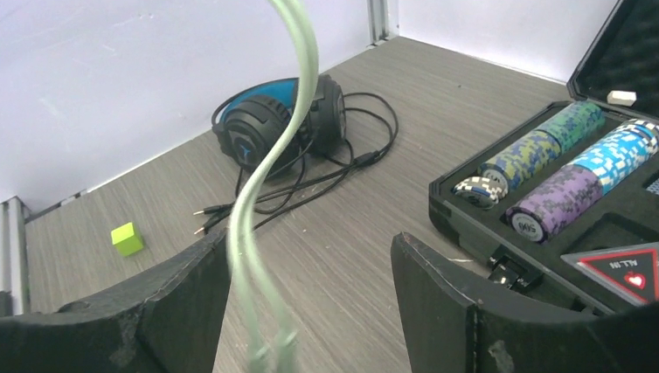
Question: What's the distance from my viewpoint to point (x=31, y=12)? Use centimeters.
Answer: Roughly 47.8 centimeters.

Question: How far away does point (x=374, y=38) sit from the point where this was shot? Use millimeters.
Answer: Roughly 817 millimeters.

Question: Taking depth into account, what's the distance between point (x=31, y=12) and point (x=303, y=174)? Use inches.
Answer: Roughly 16.2 inches.

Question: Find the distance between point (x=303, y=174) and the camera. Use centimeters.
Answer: Roughly 48.4 centimeters.

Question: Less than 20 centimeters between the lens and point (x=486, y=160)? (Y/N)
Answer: N.

